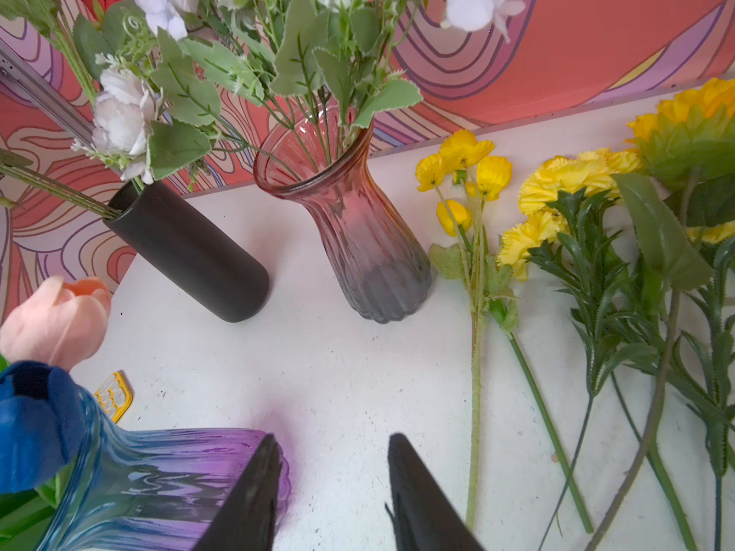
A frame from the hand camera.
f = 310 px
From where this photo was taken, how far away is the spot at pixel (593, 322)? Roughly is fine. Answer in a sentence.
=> That's 271 mm.
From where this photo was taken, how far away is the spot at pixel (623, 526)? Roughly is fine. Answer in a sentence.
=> That's 239 mm.
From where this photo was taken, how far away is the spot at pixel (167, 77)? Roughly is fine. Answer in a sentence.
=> That's 200 mm.
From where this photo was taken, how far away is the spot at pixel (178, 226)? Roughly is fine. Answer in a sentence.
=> That's 342 mm.
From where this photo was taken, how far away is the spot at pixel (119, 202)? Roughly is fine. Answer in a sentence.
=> That's 330 mm.
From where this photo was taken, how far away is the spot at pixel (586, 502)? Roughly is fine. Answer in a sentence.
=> That's 250 mm.
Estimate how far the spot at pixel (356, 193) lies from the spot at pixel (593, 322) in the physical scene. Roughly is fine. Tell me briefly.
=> Roughly 214 mm.
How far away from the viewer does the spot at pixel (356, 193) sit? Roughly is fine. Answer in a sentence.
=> It's roughly 248 mm from the lens.
